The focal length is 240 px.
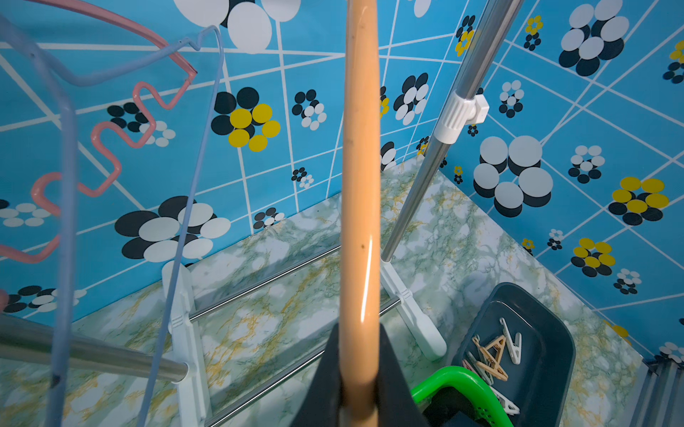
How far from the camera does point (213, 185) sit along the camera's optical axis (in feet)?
1.413

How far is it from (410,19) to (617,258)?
2.205 ft

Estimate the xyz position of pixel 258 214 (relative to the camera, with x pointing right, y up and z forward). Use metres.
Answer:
(-0.218, -0.029, 0.549)

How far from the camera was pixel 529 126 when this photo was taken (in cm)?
58.9

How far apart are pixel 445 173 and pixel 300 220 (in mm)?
539

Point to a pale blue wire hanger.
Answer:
[66, 148]

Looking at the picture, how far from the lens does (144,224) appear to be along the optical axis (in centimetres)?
40.1

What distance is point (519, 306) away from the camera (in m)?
0.529

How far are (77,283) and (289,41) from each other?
1.648 ft

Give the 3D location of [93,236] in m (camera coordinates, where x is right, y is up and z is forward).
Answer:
(-0.396, -0.052, 0.364)

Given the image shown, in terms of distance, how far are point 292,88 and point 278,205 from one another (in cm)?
26.5

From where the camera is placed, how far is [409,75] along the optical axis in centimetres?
54.8

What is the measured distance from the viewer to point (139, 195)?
0.365 metres

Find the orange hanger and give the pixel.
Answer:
(361, 185)

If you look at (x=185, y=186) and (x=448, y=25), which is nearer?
(x=185, y=186)

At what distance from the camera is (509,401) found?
433 millimetres

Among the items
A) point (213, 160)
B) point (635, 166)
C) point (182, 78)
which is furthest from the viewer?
point (635, 166)

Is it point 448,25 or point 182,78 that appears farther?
point 448,25

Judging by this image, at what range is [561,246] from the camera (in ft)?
2.063
